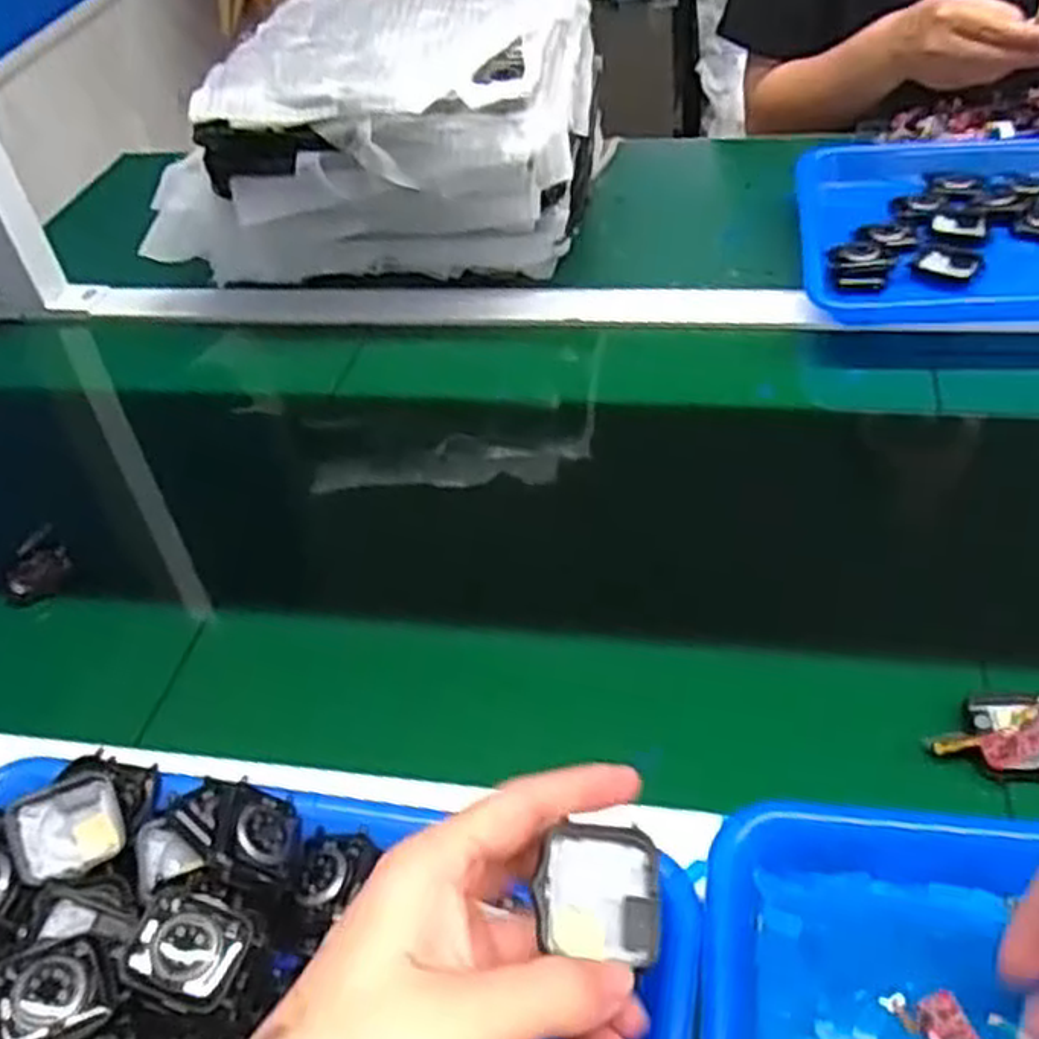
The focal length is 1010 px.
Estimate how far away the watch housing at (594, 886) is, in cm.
31.2
